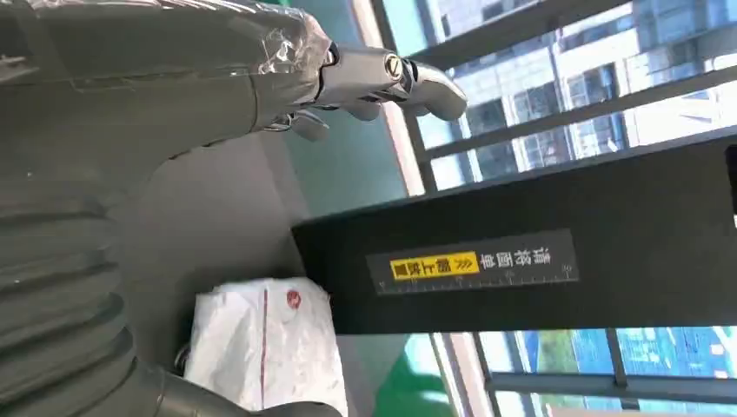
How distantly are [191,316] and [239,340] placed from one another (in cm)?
4.5

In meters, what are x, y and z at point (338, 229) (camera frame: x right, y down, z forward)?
(-0.040, 0.021, 0.415)

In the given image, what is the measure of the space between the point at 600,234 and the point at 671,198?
5.2 centimetres

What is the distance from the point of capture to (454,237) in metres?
0.35

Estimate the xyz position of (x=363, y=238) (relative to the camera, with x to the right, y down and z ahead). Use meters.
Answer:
(-0.011, 0.030, 0.400)

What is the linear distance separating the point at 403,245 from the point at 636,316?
0.669 feet

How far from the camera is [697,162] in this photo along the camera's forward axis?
0.822 ft

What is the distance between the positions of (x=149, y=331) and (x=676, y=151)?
401 mm

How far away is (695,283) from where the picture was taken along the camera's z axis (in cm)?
26.7

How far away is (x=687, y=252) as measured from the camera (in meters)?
0.27

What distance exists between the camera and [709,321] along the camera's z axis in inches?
10.55

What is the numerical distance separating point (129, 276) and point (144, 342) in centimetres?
5.1

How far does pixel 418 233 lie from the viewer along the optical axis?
36.7 centimetres

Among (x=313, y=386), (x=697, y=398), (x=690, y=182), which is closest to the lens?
(x=690, y=182)

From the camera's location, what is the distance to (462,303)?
36.3 centimetres

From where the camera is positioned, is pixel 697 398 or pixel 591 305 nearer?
pixel 591 305

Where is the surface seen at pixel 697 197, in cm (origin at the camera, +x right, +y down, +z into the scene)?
(22.4, -0.9, 25.5)

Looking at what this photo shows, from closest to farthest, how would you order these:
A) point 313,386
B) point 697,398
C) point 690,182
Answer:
point 690,182, point 313,386, point 697,398

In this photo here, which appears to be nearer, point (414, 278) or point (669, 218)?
point (669, 218)

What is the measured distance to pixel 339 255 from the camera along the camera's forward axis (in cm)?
42.2

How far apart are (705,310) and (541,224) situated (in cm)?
12.6

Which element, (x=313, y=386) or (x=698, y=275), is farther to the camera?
(x=313, y=386)

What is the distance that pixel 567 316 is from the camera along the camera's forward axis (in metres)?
0.32
